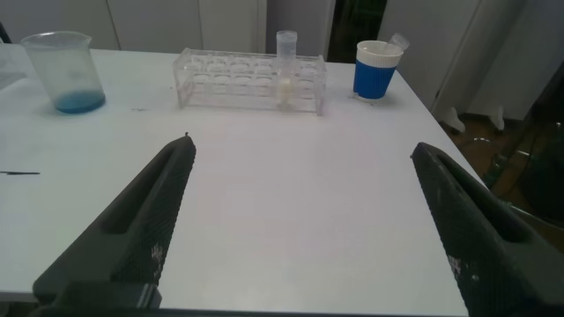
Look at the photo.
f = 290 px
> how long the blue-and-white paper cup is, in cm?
10.1 cm
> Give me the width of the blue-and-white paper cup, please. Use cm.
6.5 cm
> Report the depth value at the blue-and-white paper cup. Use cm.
47.1 cm
